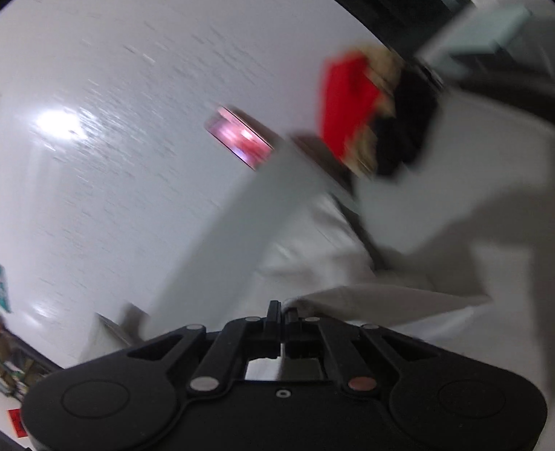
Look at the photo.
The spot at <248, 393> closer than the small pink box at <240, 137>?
yes
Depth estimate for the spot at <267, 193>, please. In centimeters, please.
60.7
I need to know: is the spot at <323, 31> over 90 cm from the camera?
no
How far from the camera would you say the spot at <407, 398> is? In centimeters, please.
4.7
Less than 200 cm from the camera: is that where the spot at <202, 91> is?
yes
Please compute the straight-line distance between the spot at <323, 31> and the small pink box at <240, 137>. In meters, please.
0.352
